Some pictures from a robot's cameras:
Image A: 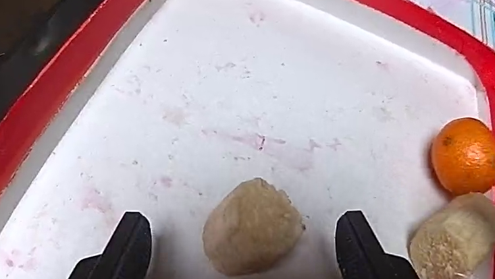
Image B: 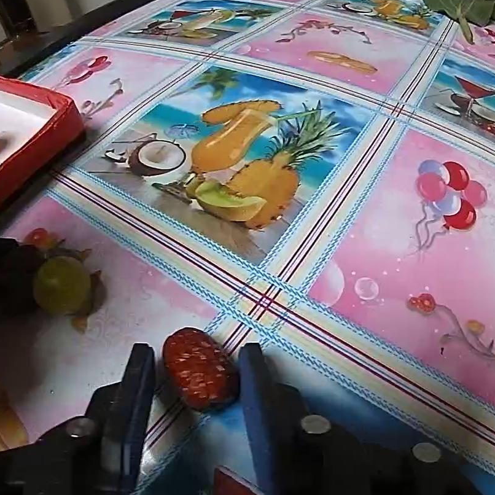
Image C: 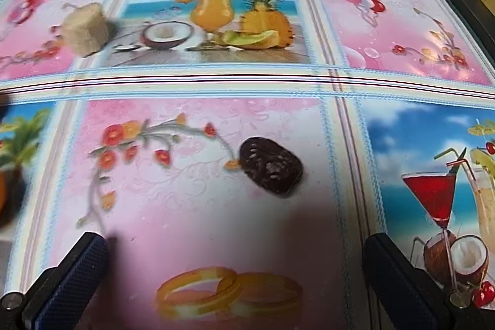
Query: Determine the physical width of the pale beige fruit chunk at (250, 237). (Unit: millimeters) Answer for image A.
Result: The width of the pale beige fruit chunk at (250, 237) is 35mm.
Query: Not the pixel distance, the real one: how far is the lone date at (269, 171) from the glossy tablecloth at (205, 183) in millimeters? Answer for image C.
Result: The distance separating the lone date at (269, 171) and the glossy tablecloth at (205, 183) is roughly 30mm.
